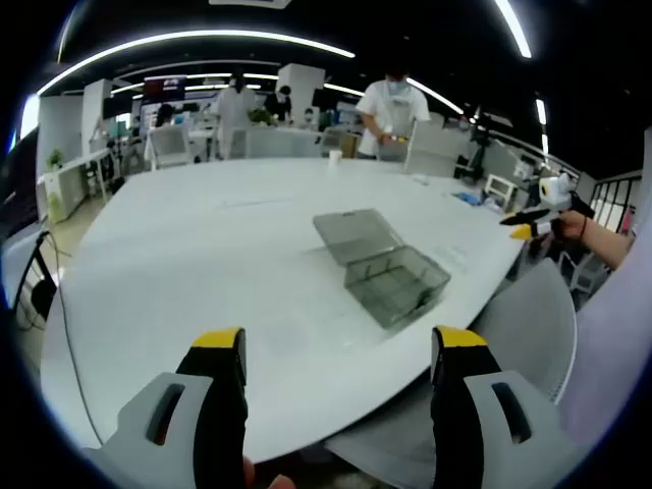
The wide white table at x=205, y=255 is less than 700 millimetres from camera, true? Don't guess: give can't see it if it isn't shown.
yes
Roughly how far is the point at x=378, y=130 from the point at x=332, y=113 in the actual scene? A rough figure will do. Tell me briefly.
About 2678 millimetres apart.
Do you think the point at x=398, y=88 or the point at x=318, y=397 is closer to the camera? Tell me briefly.
That's the point at x=318, y=397.
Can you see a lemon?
no
